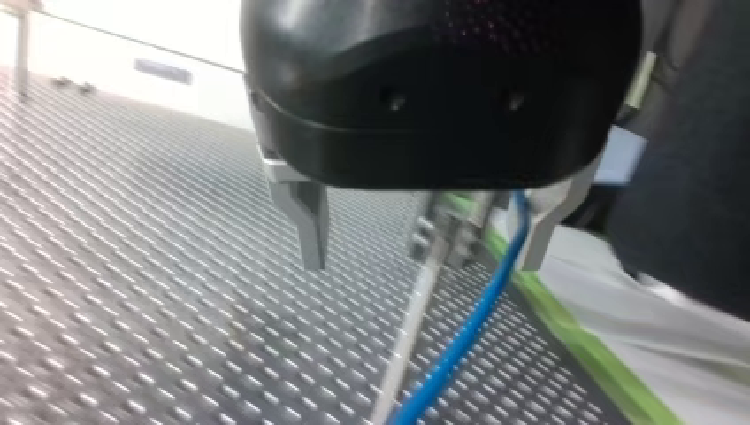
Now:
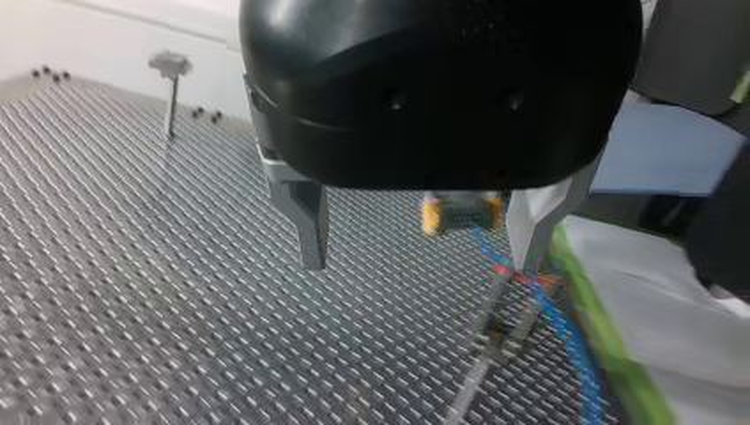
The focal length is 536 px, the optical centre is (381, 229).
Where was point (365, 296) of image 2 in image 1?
[269, 261]
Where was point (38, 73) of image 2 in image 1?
out of view
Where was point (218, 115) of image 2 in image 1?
[92, 91]
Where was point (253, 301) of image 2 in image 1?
[111, 258]
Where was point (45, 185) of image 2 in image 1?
out of view
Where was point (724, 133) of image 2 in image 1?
[630, 139]
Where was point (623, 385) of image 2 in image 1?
[581, 355]
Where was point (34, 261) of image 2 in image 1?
out of view
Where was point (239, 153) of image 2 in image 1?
[114, 123]
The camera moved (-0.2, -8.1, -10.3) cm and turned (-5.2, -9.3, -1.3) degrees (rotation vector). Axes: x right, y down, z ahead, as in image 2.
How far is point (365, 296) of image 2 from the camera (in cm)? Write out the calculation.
Same point in image 1: (269, 261)
Lens distortion: small
With the camera's turn undone = (269, 261) rotated by (5.2, 9.3, 1.3) degrees = (358, 211)
Disparity in y = 211 - 296 = -85 px
Pixels from centre = 211 - 229 = -18 px
Depth = (focal length × move down - pixels from centre × move ahead) / disparity = (536 × (-8.1) - (-18) × (-10.3)) / (-85) = (-4341.6 - 185.4) / (-85) = -4527 / (-85) = 53.3 cm
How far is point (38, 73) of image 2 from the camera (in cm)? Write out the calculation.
Same point in image 1: out of view, so can't triangulate
Depth ≈ 82.4 cm
